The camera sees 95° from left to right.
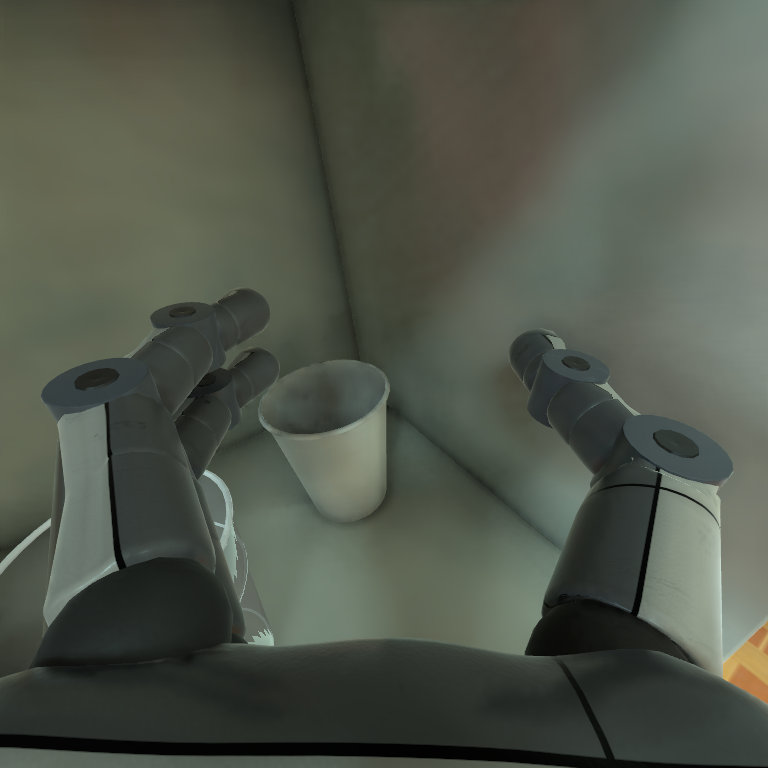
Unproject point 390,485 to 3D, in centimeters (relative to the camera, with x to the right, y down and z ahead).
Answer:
(0.5, 7.2, 25.1)

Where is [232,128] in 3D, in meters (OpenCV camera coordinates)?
(-0.095, -0.160, 0.220)

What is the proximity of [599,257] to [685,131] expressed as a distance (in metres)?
0.037

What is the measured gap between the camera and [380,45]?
0.166m

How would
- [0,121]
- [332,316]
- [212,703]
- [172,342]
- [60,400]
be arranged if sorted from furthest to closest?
[332,316]
[0,121]
[172,342]
[60,400]
[212,703]

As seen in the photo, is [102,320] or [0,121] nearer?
[0,121]

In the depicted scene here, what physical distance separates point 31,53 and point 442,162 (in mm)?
204

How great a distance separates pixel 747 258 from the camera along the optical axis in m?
0.090

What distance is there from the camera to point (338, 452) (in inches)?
7.30

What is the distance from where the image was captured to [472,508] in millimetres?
227

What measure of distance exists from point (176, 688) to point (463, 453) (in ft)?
0.761

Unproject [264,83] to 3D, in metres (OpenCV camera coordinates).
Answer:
(-0.075, -0.188, 0.220)

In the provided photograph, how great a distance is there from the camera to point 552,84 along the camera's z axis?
0.111 meters

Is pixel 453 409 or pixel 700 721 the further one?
pixel 453 409

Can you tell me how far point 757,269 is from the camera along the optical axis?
89mm

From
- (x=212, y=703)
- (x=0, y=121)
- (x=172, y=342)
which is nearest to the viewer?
(x=212, y=703)

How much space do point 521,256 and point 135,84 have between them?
22.5 cm

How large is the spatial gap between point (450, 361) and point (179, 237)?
19.3 cm

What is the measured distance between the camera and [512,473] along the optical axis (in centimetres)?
20.9

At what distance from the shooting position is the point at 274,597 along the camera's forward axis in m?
0.196

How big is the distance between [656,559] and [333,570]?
186mm

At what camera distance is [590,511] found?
0.217 feet

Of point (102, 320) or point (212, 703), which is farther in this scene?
point (102, 320)
